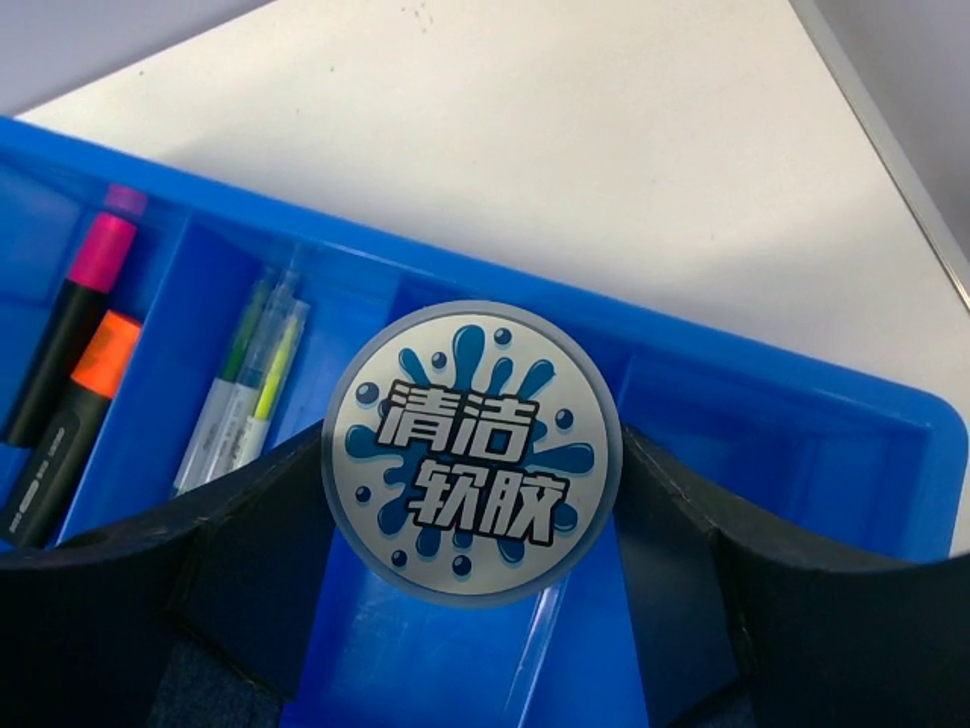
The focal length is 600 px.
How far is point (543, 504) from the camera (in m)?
0.091
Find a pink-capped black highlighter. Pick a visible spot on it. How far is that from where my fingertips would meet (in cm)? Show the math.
Where the fingertips would meet: pixel (474, 436), depth ≈ 14.9 cm
Pink-capped black highlighter: pixel (82, 296), depth ≈ 25.0 cm
Ahead = object depth − fingertip depth = 25.0 − 14.9 = 10.1 cm
Right of the fingertips ≈ -17.1 cm
Down from the fingertips ≈ -4.6 cm
Total distance = √(ahead² + right² + down²) = √(10.1² + (-17.1)² + (-4.6)²) = 20.4 cm
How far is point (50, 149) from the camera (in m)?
0.194
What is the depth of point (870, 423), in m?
0.175
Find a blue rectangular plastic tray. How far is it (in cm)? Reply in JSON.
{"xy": [857, 455], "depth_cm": 19.4}
